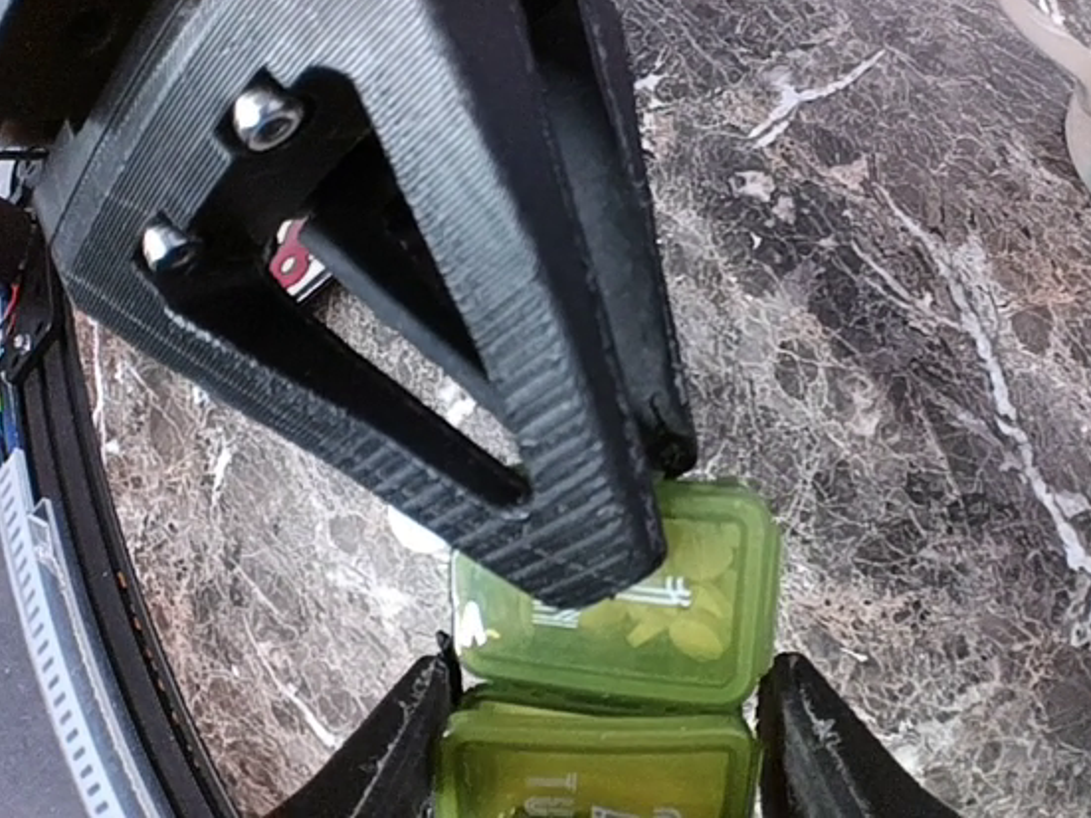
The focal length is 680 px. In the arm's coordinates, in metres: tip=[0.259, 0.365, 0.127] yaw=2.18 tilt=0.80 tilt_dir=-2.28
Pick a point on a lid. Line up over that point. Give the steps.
Lid: pixel (509, 759)
Where the gripper would land: (609, 688)
Error right in the image ≈ -0.007 m
Error up in the image ≈ -0.006 m
Image right, in the arm's axes = (cos(yaw), sin(yaw)) = (cos(2.18), sin(2.18)) = (-0.572, 0.820)
Image up, in the arm's axes = (-sin(yaw), cos(yaw)) = (-0.820, -0.572)
Move = error right * image right + error up * image up = -0.007 * (-0.572, 0.820) + (-0.006) * (-0.820, -0.572) = (0.009, -0.002) m
New position = tip + move = (0.259, 0.365) + (0.009, -0.002) = (0.268, 0.363) m
Distance to move = sqrt(0.009^2 + (-0.002)^2) = 0.009 m
Lined up already (within 0.02 m)? 0.009 < 0.02, so yes
